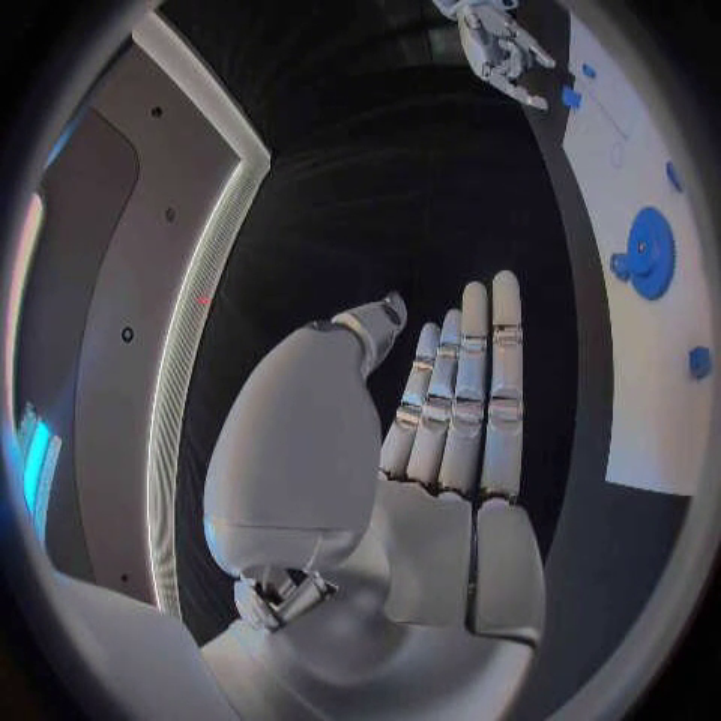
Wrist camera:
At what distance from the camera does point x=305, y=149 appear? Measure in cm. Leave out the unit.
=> 116.4
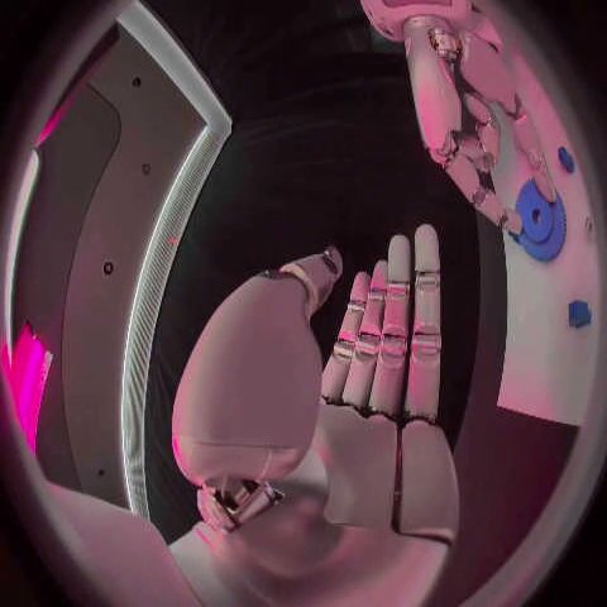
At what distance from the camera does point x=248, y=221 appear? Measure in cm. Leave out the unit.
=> 84.2
